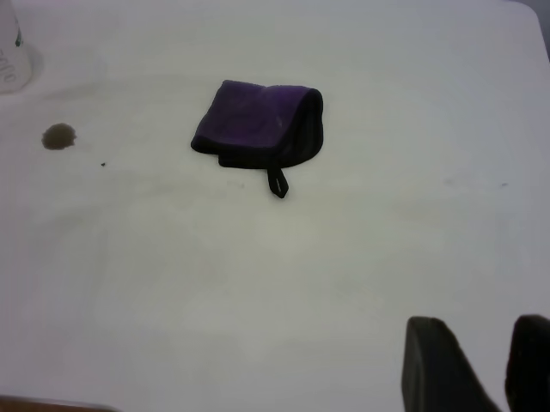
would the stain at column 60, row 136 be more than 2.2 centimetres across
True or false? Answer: True.
